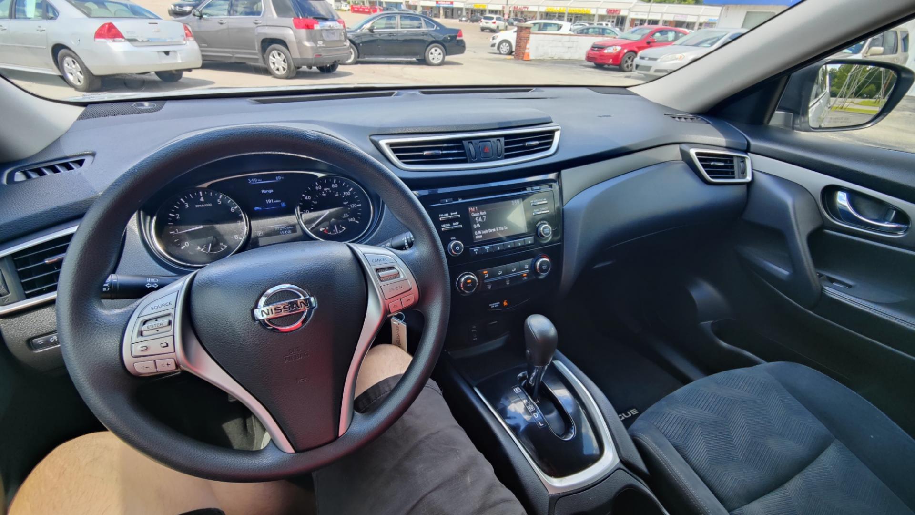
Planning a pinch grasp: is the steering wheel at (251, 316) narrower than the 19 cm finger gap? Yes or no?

No

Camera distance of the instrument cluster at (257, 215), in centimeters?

77.8 cm

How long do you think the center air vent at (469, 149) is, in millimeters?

282 mm

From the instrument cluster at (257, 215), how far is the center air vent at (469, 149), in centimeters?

35.3 cm

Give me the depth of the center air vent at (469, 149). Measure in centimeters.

93.7 cm

